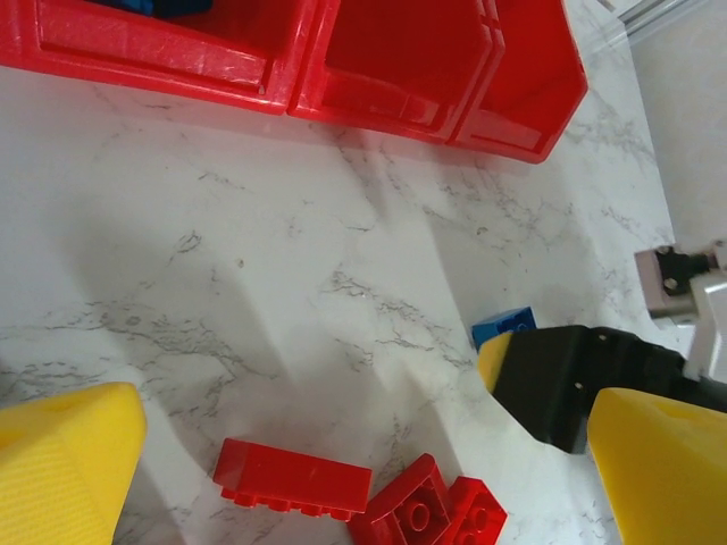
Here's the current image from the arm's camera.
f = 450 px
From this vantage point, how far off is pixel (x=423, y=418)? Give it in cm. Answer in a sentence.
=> From where the picture was taken, pixel (x=423, y=418) is about 27.4 centimetres away.
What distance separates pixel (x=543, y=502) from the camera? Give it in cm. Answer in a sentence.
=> The z-distance from the camera to pixel (x=543, y=502) is 32.3 centimetres.
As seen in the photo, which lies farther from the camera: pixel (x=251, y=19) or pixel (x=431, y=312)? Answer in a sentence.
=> For pixel (x=251, y=19) versus pixel (x=431, y=312), the deeper object is pixel (x=431, y=312).
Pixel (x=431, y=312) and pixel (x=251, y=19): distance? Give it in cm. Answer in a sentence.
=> The estimated distance from pixel (x=251, y=19) to pixel (x=431, y=312) is 20.2 centimetres.
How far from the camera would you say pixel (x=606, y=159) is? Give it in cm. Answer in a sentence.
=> The distance from the camera to pixel (x=606, y=159) is 52.5 centimetres.
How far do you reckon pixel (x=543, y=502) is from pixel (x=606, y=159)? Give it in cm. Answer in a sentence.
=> In the real scene, pixel (x=543, y=502) and pixel (x=606, y=159) are separated by 39.6 centimetres, point to point.
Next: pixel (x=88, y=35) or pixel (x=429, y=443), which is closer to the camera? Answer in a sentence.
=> Comparing pixel (x=88, y=35) with pixel (x=429, y=443), the nearer to the camera is pixel (x=88, y=35).
